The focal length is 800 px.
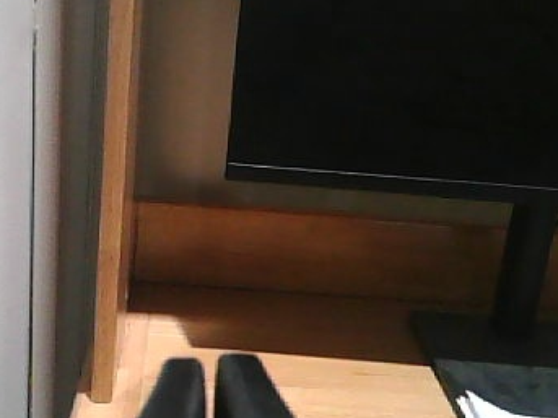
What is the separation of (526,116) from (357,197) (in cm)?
20.3

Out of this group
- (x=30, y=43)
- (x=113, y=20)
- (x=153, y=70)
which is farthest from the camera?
(x=153, y=70)

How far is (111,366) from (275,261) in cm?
23.9

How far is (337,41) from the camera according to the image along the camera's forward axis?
549mm

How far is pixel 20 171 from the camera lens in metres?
0.567

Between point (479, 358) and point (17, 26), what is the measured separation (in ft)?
1.399

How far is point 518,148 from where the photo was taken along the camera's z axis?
22.85 inches

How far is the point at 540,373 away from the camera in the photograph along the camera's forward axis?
24.80 inches

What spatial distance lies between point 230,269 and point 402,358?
0.601ft

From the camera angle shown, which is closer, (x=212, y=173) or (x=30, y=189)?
(x=30, y=189)

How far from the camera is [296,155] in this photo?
569mm

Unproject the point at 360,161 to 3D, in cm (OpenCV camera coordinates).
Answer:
(5.7, -3.3, 57.4)

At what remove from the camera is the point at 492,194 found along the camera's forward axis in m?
0.590

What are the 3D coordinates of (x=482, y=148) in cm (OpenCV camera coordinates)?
(14.2, -4.2, 57.8)

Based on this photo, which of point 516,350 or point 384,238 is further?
point 384,238

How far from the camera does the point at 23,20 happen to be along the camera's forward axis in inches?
21.28

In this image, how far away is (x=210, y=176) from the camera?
0.770 metres

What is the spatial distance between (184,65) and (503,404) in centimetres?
39.7

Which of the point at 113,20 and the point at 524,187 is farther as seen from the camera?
the point at 524,187

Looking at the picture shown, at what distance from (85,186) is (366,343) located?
29.1cm

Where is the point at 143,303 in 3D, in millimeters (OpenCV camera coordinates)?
(-120, 84, 698)

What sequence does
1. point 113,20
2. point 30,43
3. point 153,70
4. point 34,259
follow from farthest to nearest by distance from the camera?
point 153,70 > point 34,259 > point 30,43 > point 113,20

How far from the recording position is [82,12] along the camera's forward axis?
70.0cm
